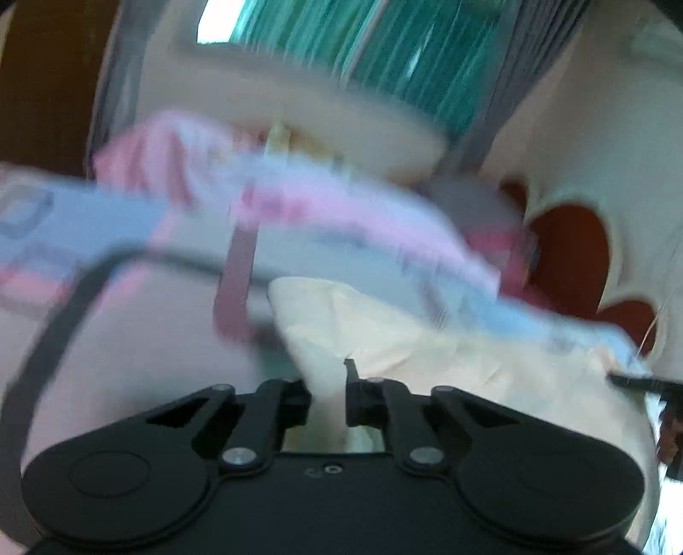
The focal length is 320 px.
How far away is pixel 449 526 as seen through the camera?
4.0 centimetres

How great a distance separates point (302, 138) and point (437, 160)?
834 millimetres

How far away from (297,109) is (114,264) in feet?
4.659

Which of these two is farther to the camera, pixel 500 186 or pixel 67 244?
pixel 500 186

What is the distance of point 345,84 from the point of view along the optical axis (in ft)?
4.324

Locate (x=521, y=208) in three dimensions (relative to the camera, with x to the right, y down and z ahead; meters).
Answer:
(1.067, -0.473, 1.588)

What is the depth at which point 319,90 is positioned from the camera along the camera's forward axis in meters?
1.312

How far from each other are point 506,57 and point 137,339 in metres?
1.945

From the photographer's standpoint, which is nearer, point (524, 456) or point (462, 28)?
point (524, 456)

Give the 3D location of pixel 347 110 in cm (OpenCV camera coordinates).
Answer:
(5.2, -88.5, 140.4)

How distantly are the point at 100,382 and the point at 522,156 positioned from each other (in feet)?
7.291

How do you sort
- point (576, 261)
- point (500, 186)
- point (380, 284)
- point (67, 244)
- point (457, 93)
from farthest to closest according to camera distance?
point (500, 186) > point (457, 93) > point (576, 261) > point (380, 284) > point (67, 244)

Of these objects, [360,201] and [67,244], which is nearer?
[67,244]

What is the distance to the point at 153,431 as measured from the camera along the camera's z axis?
0.203 feet

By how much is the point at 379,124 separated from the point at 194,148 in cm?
114.1

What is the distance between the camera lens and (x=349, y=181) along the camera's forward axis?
0.607 m

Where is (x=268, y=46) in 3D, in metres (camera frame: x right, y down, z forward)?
(-0.322, -1.140, 1.153)

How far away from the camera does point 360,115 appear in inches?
56.43

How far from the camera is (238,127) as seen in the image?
132.5 centimetres

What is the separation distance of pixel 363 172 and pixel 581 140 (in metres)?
1.316

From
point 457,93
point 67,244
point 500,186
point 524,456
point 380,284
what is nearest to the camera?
point 524,456

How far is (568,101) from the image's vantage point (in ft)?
4.331

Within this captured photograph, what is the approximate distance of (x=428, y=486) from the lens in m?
0.051
